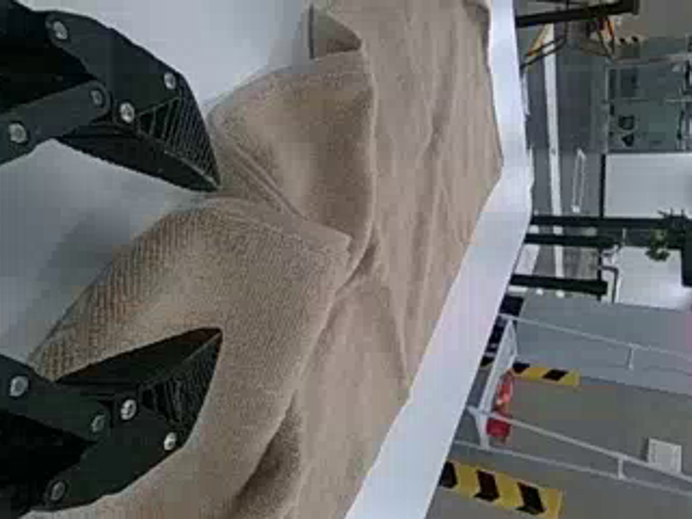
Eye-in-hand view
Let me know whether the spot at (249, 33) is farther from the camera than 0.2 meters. Yes
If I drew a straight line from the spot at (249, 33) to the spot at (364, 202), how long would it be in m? 0.118
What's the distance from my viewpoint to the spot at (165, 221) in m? 0.212
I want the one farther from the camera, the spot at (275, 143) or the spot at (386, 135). spot at (386, 135)
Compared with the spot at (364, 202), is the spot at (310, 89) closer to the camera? Yes
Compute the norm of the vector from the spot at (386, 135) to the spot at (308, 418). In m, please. 0.222
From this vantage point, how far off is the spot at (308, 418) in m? 0.317
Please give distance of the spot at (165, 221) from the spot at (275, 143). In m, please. 0.082
